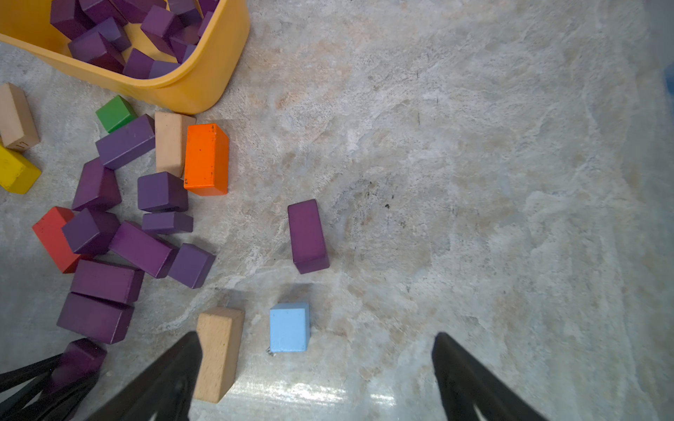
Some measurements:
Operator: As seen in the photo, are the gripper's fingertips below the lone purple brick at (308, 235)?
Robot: Yes
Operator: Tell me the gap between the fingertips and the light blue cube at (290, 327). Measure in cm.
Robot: 12.4 centimetres
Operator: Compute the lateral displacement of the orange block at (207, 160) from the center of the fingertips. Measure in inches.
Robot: Left: 4.6 inches
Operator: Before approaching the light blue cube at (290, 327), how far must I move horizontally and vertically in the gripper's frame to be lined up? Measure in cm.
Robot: Left: 2.9 centimetres, down: 9.1 centimetres
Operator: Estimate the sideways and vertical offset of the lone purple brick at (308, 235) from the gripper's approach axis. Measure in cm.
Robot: Left: 1.5 centimetres, down: 3.7 centimetres
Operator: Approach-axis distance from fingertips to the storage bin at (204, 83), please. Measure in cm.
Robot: 20.1 centimetres
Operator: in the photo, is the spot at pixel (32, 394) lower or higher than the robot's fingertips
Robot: Lower
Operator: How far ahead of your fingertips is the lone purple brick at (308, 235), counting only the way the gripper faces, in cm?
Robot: 13.5 centimetres
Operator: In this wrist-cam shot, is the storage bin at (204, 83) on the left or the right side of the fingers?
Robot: Left
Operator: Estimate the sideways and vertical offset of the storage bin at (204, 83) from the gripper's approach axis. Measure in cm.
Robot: Left: 12.0 centimetres, up: 8.8 centimetres
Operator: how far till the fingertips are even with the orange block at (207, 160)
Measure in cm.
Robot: 16.9 centimetres
